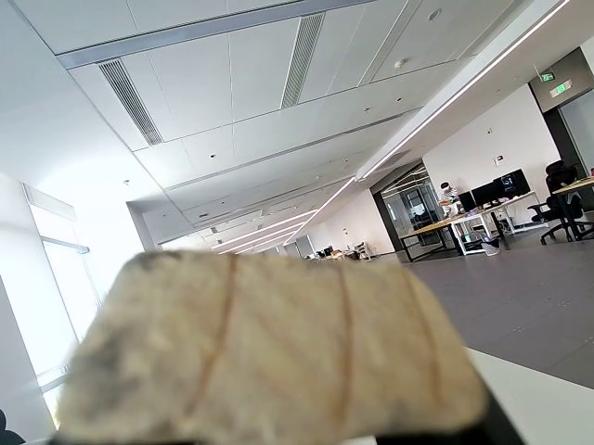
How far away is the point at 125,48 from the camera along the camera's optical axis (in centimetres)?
145.7

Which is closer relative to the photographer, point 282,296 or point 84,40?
point 282,296

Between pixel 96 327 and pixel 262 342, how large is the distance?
39 millimetres

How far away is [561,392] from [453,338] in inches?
25.33

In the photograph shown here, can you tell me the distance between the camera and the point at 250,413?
61 mm

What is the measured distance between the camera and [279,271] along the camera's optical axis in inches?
2.76

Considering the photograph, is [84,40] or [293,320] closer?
[293,320]

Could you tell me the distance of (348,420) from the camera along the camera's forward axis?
6.2 cm

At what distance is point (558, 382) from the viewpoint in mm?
505

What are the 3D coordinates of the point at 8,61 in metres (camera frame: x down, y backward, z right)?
(-0.856, -1.253, -1.312)

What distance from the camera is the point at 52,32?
123.8 cm

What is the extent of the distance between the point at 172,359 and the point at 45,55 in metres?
1.95

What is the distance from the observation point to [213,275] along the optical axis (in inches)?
2.68

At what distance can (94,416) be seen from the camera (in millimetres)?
57

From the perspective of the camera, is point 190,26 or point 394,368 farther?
point 190,26

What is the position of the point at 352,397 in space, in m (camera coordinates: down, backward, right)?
(0.033, -0.062, 0.013)

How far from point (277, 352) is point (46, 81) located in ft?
6.80

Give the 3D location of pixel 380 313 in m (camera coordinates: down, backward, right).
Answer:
(0.015, -0.063, 0.020)

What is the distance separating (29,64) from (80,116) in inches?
16.54

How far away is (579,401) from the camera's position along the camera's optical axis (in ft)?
1.46

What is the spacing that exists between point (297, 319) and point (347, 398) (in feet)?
0.07
